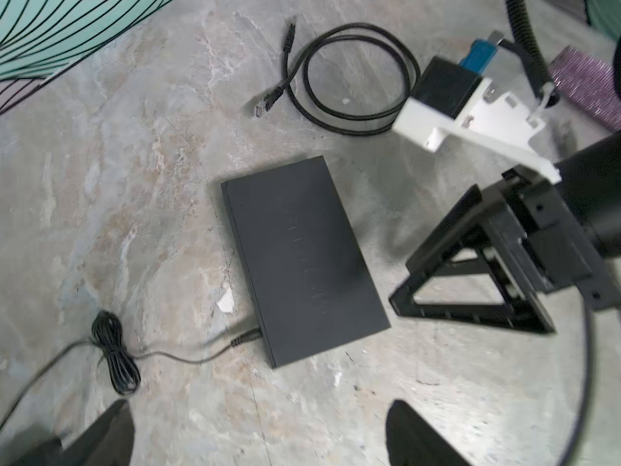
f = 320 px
depth to the point at (x=451, y=330)	31.1 cm
the point at (x=162, y=125) / the point at (x=78, y=56) distance	15.6 cm
real distance the point at (x=451, y=330) to the point at (x=468, y=119)	18.0 cm
